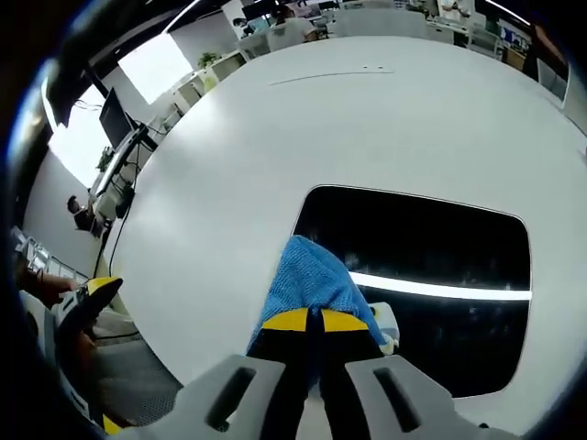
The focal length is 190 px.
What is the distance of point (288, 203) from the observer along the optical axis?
0.616ft

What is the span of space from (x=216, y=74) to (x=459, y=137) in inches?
164.10

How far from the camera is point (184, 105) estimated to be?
3354 mm

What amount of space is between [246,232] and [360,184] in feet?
0.394

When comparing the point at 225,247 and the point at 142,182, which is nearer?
the point at 225,247

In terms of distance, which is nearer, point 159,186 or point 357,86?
point 357,86

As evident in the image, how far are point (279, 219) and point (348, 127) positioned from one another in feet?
0.470

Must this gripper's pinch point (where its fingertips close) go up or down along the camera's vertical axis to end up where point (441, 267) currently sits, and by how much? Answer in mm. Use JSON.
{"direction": "up", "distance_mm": 23}

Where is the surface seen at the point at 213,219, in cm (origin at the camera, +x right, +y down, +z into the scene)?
(-10.9, -0.5, 21.3)

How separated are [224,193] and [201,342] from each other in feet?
0.579

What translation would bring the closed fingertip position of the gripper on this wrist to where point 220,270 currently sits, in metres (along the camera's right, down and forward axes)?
(-0.095, -0.008, 0.049)

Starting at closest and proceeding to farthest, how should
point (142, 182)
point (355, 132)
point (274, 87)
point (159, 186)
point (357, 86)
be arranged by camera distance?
point (355, 132) < point (357, 86) < point (159, 186) < point (274, 87) < point (142, 182)

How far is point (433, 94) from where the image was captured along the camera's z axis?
8.24 inches

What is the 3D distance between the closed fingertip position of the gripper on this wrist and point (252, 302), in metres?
0.062

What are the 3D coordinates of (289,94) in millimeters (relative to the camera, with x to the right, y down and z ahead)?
(-30, -250, 315)

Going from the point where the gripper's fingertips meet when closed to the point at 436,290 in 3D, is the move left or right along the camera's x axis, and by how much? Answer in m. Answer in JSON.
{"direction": "right", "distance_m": 0.081}

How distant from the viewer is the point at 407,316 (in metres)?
0.107

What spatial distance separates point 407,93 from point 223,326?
0.391 meters

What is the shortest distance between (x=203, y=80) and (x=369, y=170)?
4329mm

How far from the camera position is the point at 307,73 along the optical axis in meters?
0.358

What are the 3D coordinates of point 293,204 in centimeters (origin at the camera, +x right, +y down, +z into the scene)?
(-1.0, -1.8, 18.4)

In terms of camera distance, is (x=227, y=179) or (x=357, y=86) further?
(x=357, y=86)

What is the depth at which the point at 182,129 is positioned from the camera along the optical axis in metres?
0.471

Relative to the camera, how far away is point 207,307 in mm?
162

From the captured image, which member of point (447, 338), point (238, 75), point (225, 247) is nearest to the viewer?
point (447, 338)

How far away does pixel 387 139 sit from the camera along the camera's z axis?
0.189m

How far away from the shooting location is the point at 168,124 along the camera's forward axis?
339.4cm
